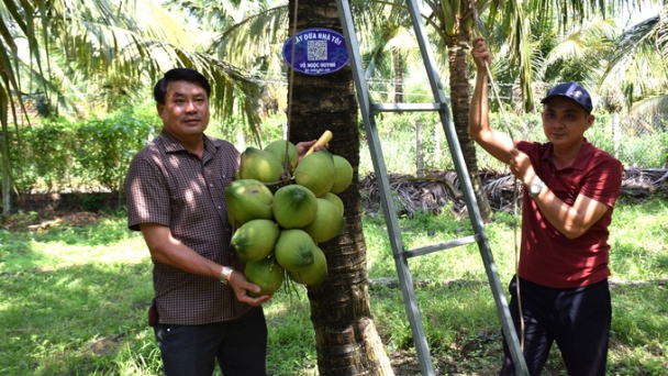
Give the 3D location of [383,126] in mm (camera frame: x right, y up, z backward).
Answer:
(1166, 1422, -12969)

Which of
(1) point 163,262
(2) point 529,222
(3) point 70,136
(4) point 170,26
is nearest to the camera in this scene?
(1) point 163,262

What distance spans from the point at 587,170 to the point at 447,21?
4581 mm

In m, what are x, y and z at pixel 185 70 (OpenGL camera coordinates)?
(-0.57, 0.45, -2.13)

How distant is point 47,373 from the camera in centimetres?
346

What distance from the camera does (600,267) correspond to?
7.41 ft

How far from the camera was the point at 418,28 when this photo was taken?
2.05 meters

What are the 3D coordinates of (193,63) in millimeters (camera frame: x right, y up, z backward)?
(-1608, 1432, -6387)

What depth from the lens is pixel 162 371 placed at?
11.2 feet

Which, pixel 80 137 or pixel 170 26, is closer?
pixel 170 26

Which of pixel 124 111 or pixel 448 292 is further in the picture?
pixel 124 111

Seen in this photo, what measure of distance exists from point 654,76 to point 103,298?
10808 mm

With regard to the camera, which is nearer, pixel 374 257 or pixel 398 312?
pixel 398 312

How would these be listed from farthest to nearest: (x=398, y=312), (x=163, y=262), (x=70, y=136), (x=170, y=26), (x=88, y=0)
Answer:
(x=70, y=136)
(x=170, y=26)
(x=88, y=0)
(x=398, y=312)
(x=163, y=262)

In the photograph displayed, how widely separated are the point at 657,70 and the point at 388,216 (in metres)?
10.1

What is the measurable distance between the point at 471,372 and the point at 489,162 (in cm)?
725

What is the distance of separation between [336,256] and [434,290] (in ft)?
7.87

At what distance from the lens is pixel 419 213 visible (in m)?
8.35

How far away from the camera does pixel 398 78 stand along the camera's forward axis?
19.9 m

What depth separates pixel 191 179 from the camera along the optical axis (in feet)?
6.88

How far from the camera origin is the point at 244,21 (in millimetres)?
7695

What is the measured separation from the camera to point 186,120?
210cm

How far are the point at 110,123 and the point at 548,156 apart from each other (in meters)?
9.13
